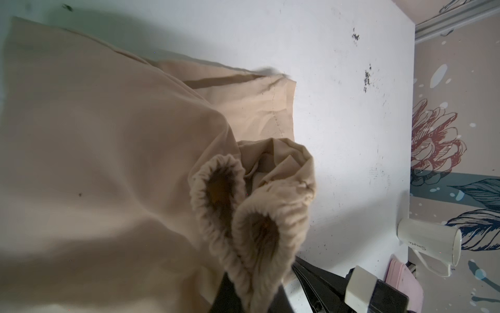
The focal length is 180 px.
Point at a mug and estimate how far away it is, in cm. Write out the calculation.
Pixel: (433, 239)
Opposite edges: (424, 265), (432, 223)
Apparent span = √((432 − 424)² + (265 − 223)²) = 43 px
Real span ≈ 11.5 cm
Distance from the camera = focal length × real span ÷ apparent span = 180 × 11.5 ÷ 43 = 48.1 cm
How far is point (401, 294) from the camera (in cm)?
16.8
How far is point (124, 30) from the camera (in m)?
0.169
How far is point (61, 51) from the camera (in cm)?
14.2
